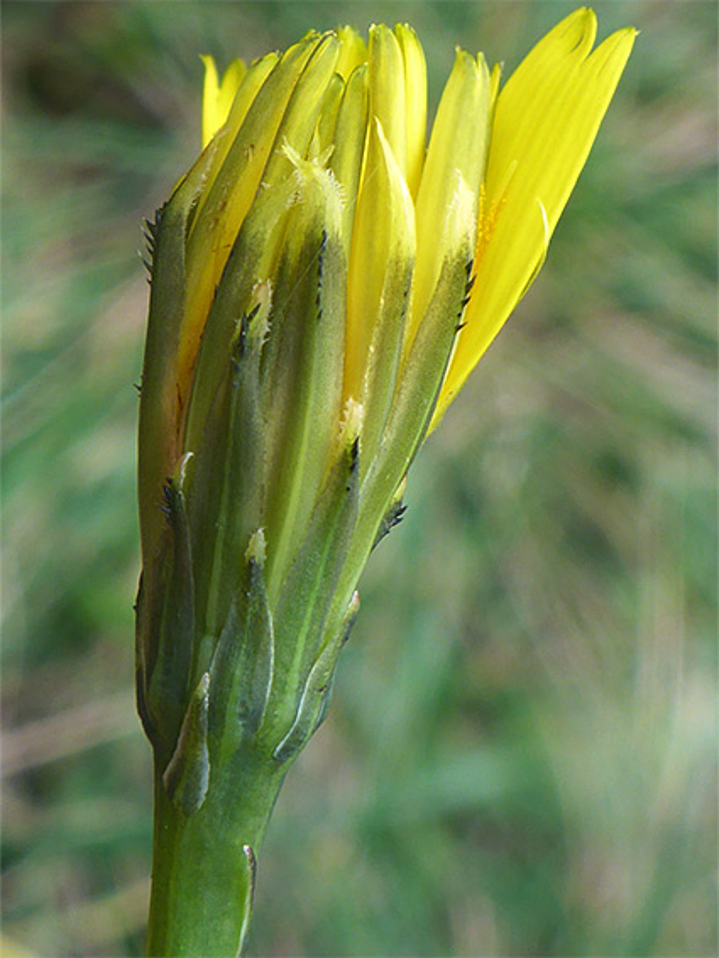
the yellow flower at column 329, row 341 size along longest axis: 2.3cm.
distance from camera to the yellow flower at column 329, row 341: 4.7cm.
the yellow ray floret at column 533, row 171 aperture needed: 0.3cm.
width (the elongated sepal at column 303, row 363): 0.2cm.
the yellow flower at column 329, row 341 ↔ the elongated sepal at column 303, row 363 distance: 0.1cm.
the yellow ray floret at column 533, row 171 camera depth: 4.8cm.
